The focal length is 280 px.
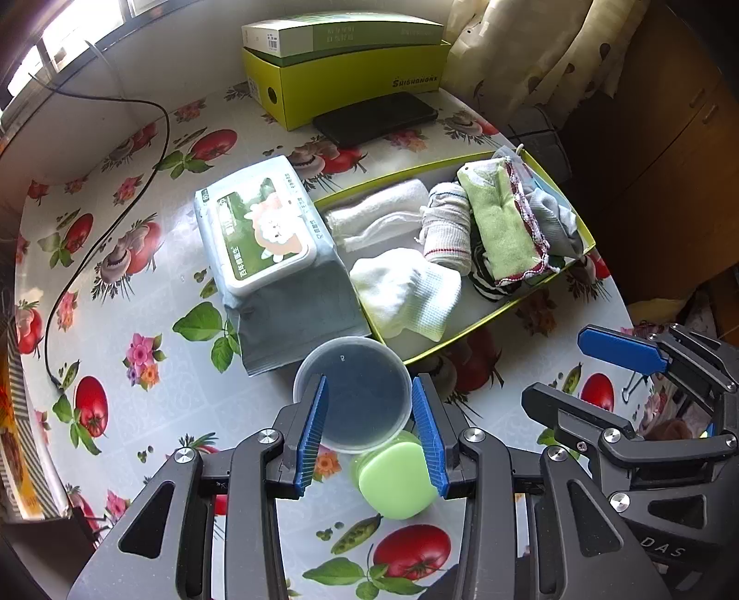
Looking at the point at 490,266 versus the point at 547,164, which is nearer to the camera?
the point at 490,266

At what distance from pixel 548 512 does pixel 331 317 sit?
17.2cm

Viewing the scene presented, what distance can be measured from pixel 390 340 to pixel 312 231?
10.1 centimetres

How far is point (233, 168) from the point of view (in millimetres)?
277

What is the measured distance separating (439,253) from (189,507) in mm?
217

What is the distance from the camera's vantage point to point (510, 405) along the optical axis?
0.22m

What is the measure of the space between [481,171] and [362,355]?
0.18 m

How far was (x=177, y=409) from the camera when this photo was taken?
0.647 ft

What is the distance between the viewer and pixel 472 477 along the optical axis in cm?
6.7

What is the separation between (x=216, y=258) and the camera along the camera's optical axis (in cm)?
17.5

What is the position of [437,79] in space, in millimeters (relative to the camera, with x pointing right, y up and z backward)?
(113, 376, -339)

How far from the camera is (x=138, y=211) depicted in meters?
0.25

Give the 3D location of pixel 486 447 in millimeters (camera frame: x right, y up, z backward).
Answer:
(36, -42, -74)

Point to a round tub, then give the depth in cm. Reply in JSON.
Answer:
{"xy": [354, 399], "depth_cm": 16.2}

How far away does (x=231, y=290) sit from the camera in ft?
0.55

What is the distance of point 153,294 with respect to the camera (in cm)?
22.5

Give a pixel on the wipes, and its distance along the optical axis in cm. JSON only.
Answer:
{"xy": [266, 236], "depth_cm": 17.7}

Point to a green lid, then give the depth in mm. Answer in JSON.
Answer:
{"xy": [397, 478], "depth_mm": 146}

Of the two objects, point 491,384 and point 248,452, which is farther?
point 491,384

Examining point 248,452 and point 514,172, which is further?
point 514,172

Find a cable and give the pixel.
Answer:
(137,201)
